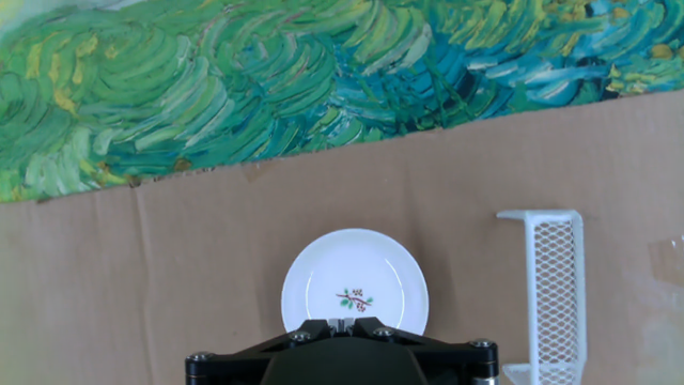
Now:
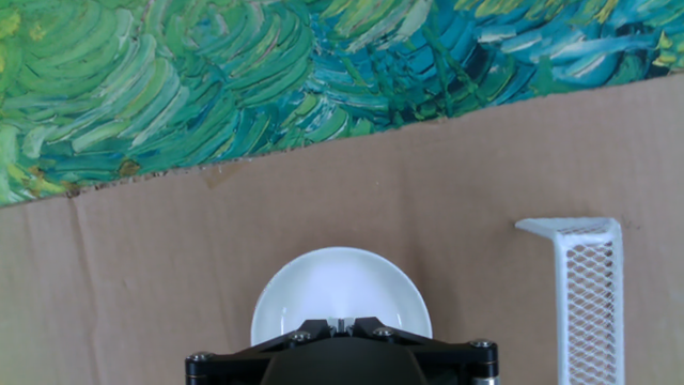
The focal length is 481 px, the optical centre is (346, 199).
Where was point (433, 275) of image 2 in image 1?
[430, 256]
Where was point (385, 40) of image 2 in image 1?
[393, 66]
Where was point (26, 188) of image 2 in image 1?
[93, 180]
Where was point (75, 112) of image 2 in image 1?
[139, 118]
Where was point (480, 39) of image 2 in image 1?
[469, 66]
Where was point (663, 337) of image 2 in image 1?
[618, 310]
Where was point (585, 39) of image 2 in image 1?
[552, 68]
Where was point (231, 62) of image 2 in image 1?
[269, 81]
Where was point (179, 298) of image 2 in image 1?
[219, 272]
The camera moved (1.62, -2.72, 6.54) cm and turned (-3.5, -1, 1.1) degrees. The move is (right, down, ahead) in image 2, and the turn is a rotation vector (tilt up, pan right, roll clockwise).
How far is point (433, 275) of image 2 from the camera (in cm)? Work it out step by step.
In image 1: (430, 256)
Lens distortion: small
With the camera's turn undone = (430, 256) rotated by (3.5, 1, -1.1) degrees = (439, 225)
Parallax in y = 225 - 275 = -50 px
Pixels from centre = 225 - 199 = 26 px
Depth = (focal length * move down - pixels from centre * move ahead) / parallax = (481 * (-2.72) - 26 * 6.54) / (-50) = (-1308.32 - 170.04) / (-50) = -1478.36 / (-50) = 29.6 cm
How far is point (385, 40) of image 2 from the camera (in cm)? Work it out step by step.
In image 1: (393, 66)
Lens distortion: small
With the camera's turn undone = (393, 66) rotated by (3.5, 1, -1.1) degrees = (400, 33)
Parallax in x = 400 - 385 = 15 px
Pixels from centre = 400 - 346 = 54 px
Depth = (focal length * move right - pixels from centre * move ahead) / parallax = (481 * 1.62 - 54 * 6.54) / 15 = (779.22 - 353.16) / 15 = 426.06 / 15 = 28.4 cm
